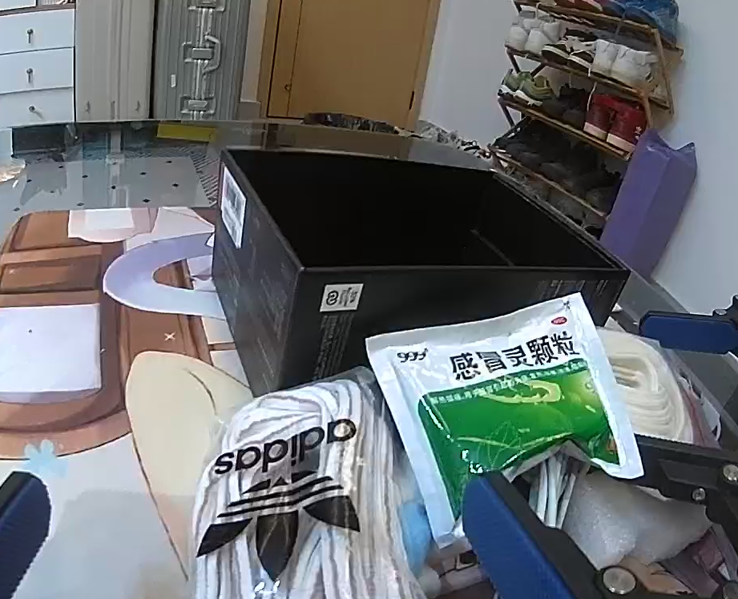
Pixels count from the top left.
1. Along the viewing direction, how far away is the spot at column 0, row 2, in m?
Roughly 1.15 metres from the viewpoint.
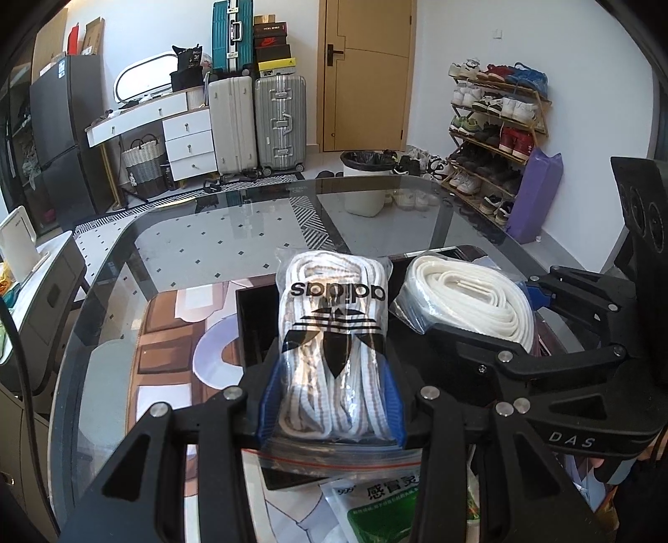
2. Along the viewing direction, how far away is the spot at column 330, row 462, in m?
Roughly 0.08 metres from the viewpoint.
